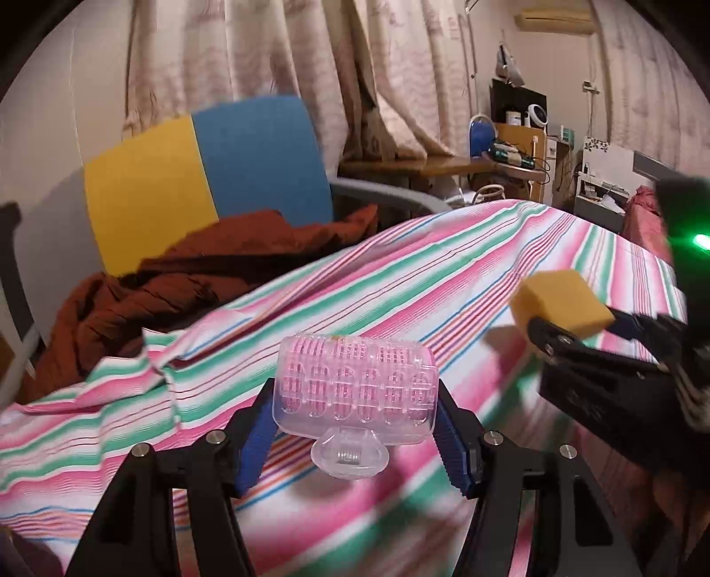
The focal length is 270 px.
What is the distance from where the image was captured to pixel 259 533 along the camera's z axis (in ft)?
0.323

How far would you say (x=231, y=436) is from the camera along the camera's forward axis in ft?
0.242

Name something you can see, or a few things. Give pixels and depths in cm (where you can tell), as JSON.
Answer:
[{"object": "striped cloth", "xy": [376, 284], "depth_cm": 27.5}, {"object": "clear pink plastic roller case", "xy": [355, 388]}]

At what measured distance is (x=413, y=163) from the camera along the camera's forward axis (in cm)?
86.9

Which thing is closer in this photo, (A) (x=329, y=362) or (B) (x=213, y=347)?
(A) (x=329, y=362)

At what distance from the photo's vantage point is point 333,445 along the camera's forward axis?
0.093 meters

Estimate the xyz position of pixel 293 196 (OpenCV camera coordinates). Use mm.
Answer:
(-181, -350, 773)

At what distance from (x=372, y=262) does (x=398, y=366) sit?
222mm

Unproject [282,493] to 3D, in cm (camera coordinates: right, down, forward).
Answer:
(-3.8, 9.9, 12.0)

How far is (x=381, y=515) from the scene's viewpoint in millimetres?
108

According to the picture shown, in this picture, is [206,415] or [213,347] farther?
[213,347]

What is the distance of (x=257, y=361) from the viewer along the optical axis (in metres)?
0.202

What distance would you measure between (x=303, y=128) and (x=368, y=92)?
1.222ft

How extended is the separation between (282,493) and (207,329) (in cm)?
15.5

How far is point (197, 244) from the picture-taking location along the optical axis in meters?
0.357

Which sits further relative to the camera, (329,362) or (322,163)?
(322,163)

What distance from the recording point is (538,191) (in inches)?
58.79

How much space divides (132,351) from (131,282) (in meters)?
0.135
